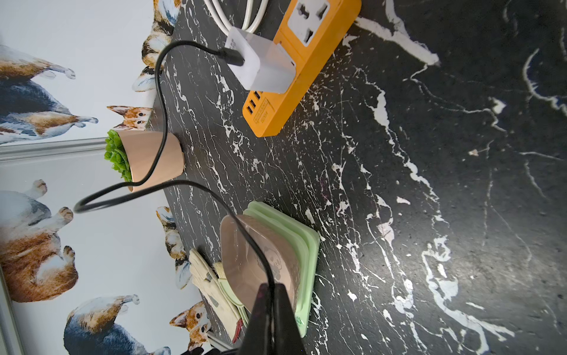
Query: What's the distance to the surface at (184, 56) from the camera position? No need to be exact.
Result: 40 centimetres
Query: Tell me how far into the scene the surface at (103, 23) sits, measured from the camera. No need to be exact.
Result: 38 centimetres
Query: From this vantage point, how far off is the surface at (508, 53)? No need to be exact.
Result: 12 centimetres
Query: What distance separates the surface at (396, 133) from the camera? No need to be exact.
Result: 18 centimetres
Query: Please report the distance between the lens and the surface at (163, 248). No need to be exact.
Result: 74 centimetres
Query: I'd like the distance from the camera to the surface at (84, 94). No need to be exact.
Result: 50 centimetres
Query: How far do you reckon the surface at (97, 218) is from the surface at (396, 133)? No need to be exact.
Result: 85 centimetres
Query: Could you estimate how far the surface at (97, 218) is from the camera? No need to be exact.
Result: 65 centimetres
